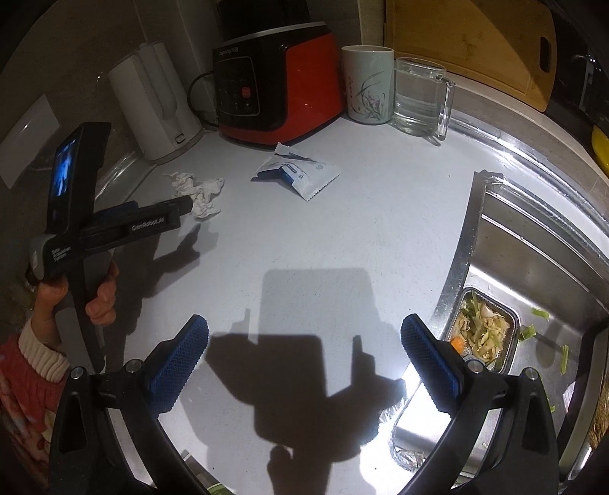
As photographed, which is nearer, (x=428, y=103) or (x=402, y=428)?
(x=402, y=428)

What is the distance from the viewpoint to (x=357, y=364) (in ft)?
0.542

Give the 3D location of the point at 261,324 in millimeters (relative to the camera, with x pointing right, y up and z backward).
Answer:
(-37, -64, -195)

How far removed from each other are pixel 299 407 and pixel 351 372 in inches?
1.91

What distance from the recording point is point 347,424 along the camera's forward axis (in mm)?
140

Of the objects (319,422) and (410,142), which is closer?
(319,422)

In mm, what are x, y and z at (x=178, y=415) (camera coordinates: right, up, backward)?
(-115, -151, -152)

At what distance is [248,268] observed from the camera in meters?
0.230

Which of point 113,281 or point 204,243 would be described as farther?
point 204,243

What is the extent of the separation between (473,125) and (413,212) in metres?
0.267

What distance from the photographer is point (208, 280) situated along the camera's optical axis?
229mm

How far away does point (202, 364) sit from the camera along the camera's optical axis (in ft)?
0.591

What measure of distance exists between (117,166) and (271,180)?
46.7 centimetres

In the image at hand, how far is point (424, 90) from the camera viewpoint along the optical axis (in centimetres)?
26.6

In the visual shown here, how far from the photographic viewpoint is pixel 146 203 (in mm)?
333

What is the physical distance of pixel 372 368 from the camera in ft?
0.530

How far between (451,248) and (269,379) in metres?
0.212
